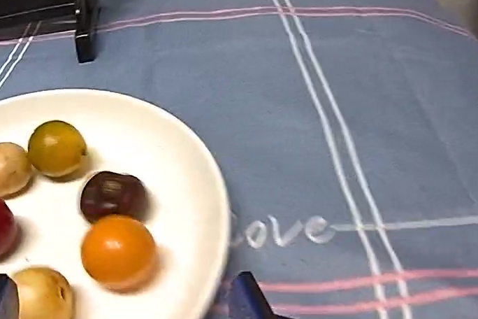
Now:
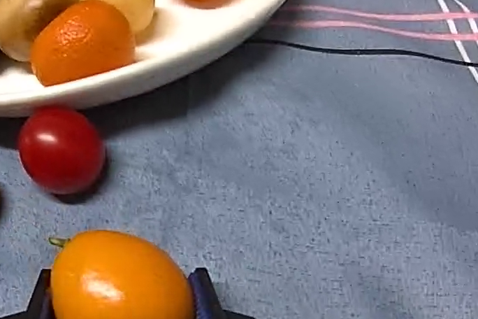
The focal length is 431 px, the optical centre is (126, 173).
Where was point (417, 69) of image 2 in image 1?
out of view
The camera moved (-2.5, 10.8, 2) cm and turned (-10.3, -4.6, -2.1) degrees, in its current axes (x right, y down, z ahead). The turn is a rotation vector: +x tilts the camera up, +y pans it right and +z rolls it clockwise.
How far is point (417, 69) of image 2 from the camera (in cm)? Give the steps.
Same point in image 1: out of view, so can't triangulate
Depth by eye ≈ 16.0 cm
